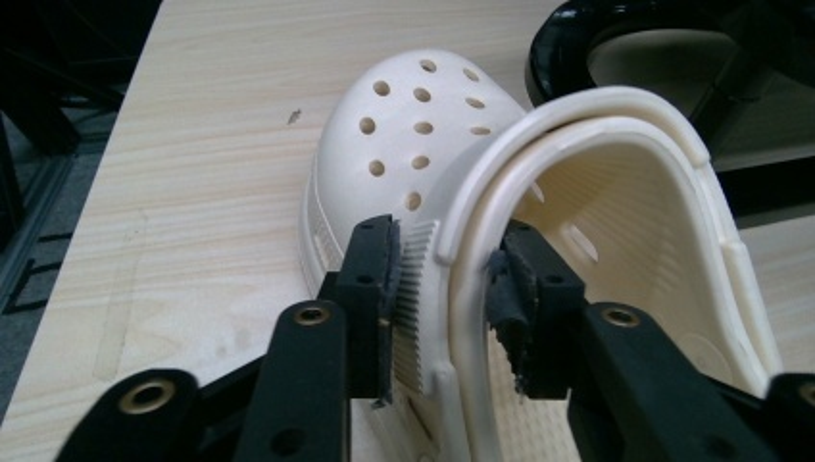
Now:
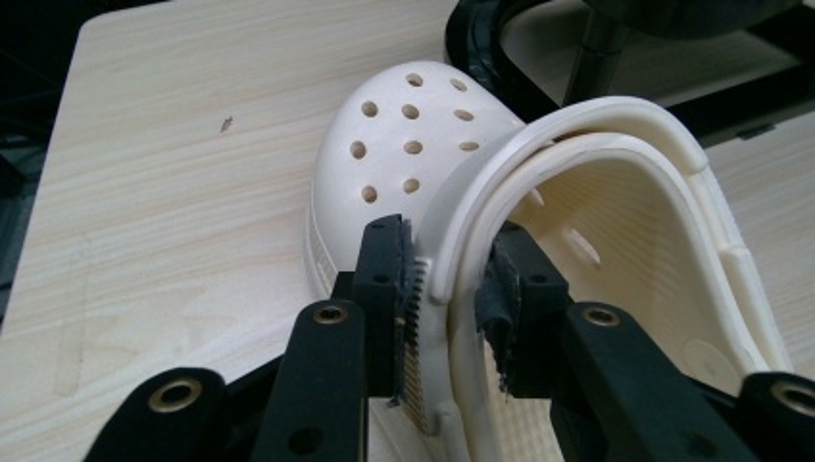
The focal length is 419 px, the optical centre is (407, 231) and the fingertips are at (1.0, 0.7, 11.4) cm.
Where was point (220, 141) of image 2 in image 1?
[286, 133]
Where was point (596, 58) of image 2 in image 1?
[726, 101]
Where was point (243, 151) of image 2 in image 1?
[307, 146]
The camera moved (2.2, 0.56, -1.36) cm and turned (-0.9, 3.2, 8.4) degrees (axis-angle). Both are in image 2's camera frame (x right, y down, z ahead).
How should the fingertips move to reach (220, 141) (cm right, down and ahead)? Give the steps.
Same point in image 1: (286, 133)
Lens distortion: small
Without the rotation = (286, 133) rotated by (0.9, -3.2, -8.4) degrees = (246, 145)
Parallax in x = 246 - 220 = 26 px
Pixels from centre = 246 - 407 = -161 px
Depth = (focal length · move right - pixels from centre · move ahead) / parallax = (419 · 2.2 - (-161) · (-1.36)) / 26 = (921.8 - 218.96) / 26 = 702.84 / 26 = 27.0 cm
Right of the camera = (x - centre x) · depth / focal length = (220 - 407) · 27.0 / 419 = -12.1 cm
Down from the camera = (y - centre y) · depth / focal length = (141 - 231) · 27.0 / 419 = -5.8 cm
Offset = (right, down, depth) - fingertips = (-12.1, -5.8, 27.0) - (1.0, 0.7, 11.4) = (-13.1, -6.5, 15.6) cm
Between the fingers? no
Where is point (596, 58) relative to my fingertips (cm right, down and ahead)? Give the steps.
Same point in image 1: (726, 101)
Lens distortion: small
Without the rotation = (726, 101) rotated by (0.9, -3.2, -8.4) degrees = (671, 57)
Parallax in x = 671 - 596 = 75 px
Pixels from centre = 671 - 407 = 264 px
Depth = (focal length · move right - pixels from centre · move ahead) / parallax = (419 · 2.2 - 264 · (-1.36)) / 75 = (921.8 - (-359.04)) / 75 = 1280.84 / 75 = 17.1 cm
Right of the camera = (x - centre x) · depth / focal length = (596 - 407) · 17.1 / 419 = 7.7 cm
Down from the camera = (y - centre y) · depth / focal length = (58 - 231) · 17.1 / 419 = -7.1 cm
Offset = (right, down, depth) - fingertips = (7.7, -7.1, 17.1) - (1.0, 0.7, 11.4) = (6.7, -7.8, 5.7) cm
Between the fingers? no
